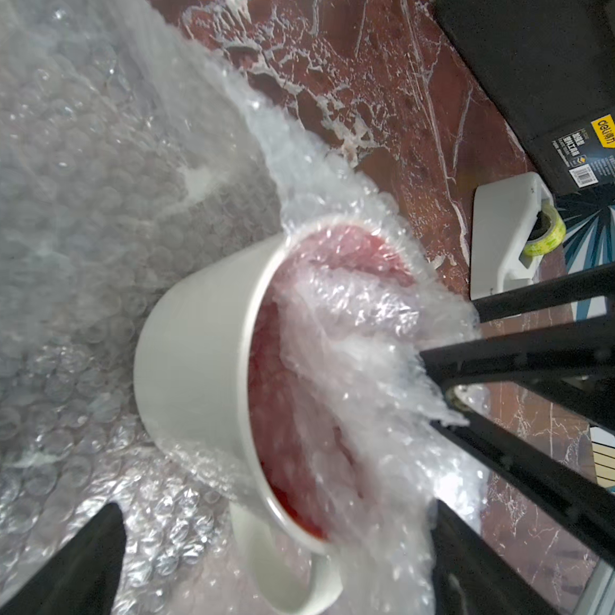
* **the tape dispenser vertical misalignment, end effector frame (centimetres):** up by 0.6
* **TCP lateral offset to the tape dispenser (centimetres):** right by 20.5
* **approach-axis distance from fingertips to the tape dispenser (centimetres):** 24.4
